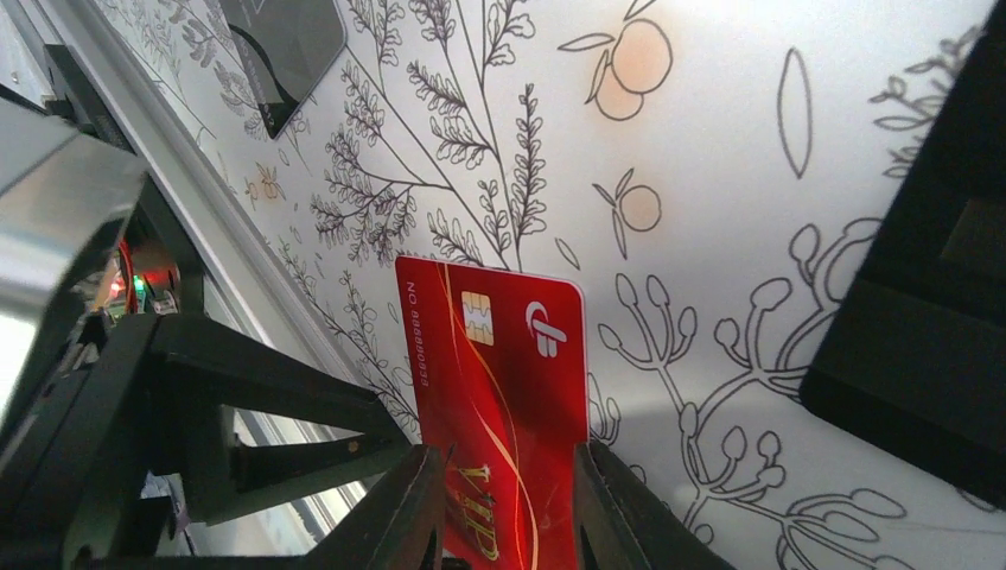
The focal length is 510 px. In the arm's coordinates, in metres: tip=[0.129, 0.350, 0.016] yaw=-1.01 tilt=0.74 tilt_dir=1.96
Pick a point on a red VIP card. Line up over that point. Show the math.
Red VIP card: pixel (494, 321)
Going straight down, the gripper lands at: (548, 447)
Offset right in the picture ≈ -0.013 m
Offset up in the picture ≈ 0.024 m
Picture right, in the arm's axes = (cos(yaw), sin(yaw)) = (cos(-1.01), sin(-1.01)) = (0.532, -0.847)
Picture up, in the arm's axes = (-sin(yaw), cos(yaw)) = (0.847, 0.532)
Move = offset right × picture right + offset up × picture up = -0.013 × (0.532, -0.847) + 0.024 × (0.847, 0.532) = (0.013, 0.024) m
New position = tip + move = (0.129, 0.350) + (0.013, 0.024) = (0.142, 0.374) m
Distance to move = √(0.013² + 0.024²) = 0.027 m
Lined up already (within 0.02 m)? 0.027 ≥ 0.02, so no
